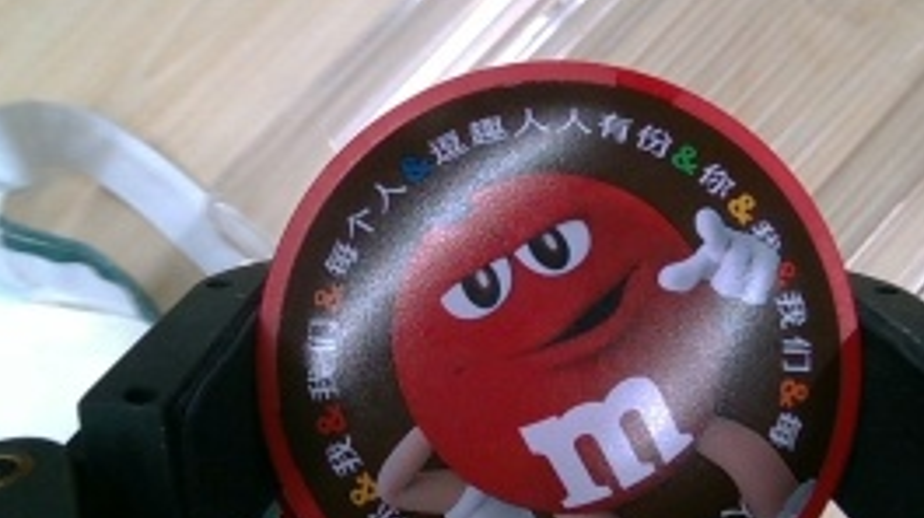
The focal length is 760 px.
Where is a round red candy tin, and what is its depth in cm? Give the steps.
Pixel: (558, 351)
Opposite edges: (260, 362), (859, 362)
Apparent size = 859 - 260 = 599 px
Real size: about 6.3 cm
Distance = focal length * real size / apparent size = 760 * 6.3 / 599 = 8.0 cm
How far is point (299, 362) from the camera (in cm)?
8.0
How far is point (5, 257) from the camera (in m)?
0.214
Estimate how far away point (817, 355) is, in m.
0.080
